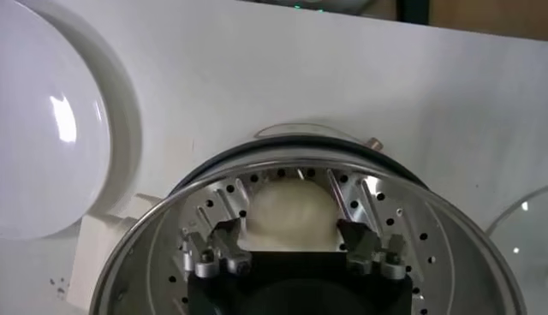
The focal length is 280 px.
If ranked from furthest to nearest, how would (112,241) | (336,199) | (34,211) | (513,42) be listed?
(34,211) > (513,42) > (336,199) > (112,241)

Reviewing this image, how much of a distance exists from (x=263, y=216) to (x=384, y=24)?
0.28 m

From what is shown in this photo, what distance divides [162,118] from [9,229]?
0.29m

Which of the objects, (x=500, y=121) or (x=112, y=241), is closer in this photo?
(x=112, y=241)

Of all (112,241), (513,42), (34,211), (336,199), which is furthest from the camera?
(34,211)

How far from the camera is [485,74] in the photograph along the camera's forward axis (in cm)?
35.0

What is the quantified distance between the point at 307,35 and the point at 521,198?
362mm

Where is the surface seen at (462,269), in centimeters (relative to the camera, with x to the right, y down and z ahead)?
(15.4, 9.0, 23.4)

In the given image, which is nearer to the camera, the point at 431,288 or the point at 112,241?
the point at 112,241

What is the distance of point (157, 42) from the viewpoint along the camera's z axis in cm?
35.5

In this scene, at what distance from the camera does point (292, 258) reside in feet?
0.53

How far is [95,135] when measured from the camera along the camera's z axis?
371 mm

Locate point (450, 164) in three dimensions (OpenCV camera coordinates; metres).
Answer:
(0.233, 0.005, 0.378)

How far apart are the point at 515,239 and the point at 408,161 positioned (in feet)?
0.64

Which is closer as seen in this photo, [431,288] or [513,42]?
[431,288]

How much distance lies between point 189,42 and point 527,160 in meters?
0.47

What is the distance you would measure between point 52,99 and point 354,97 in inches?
15.45

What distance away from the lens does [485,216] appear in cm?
39.4

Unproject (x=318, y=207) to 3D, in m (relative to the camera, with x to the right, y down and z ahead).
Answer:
(0.033, 0.038, 0.231)

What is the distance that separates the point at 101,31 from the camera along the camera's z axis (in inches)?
13.92

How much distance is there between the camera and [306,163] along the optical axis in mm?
164

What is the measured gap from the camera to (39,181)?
1.306 feet

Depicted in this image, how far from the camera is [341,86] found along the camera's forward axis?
0.36m
